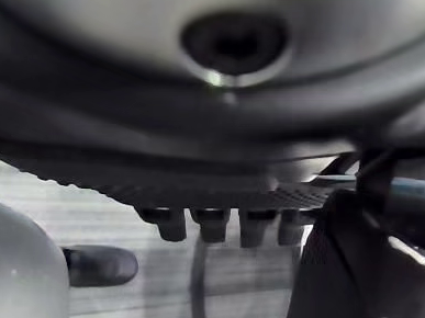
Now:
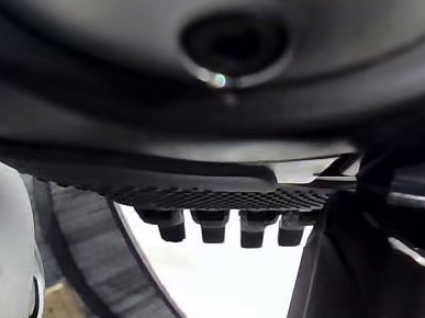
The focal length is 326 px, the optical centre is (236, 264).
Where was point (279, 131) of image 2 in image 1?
on the gripper
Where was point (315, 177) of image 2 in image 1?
on the gripper
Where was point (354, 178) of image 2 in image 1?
on the gripper
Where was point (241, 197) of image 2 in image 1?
on the gripper
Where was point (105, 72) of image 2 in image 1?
on the gripper
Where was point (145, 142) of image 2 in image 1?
on the gripper
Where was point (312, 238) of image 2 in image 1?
on the gripper
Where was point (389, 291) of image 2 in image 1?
on the gripper
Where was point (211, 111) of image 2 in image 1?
on the gripper
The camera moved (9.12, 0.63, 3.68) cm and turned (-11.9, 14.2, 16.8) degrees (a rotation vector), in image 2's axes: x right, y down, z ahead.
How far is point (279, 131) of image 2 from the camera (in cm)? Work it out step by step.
In image 1: it moves with the camera, so can't triangulate
Depth ≈ 5.3 cm
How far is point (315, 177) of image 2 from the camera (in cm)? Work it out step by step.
In image 1: it moves with the camera, so can't triangulate
Depth ≈ 6.8 cm
